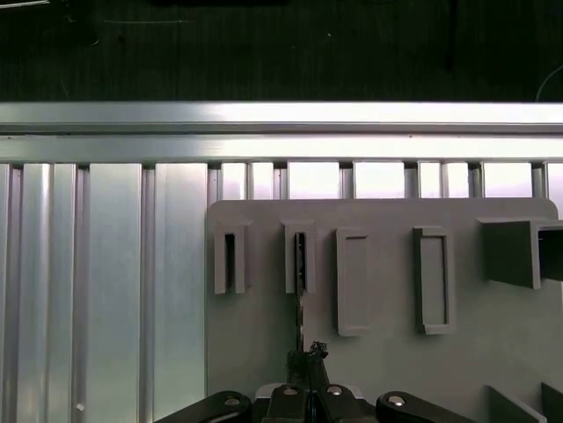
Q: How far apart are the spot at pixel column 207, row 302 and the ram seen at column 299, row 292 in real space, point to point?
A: 58 mm
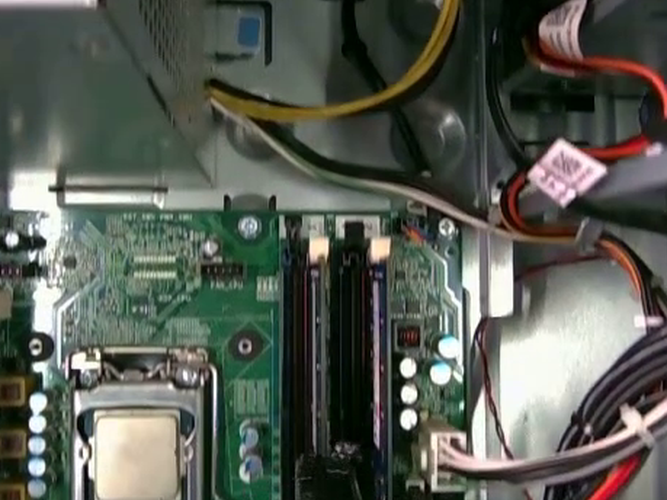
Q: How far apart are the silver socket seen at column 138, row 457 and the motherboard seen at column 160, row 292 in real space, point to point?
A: 58 mm
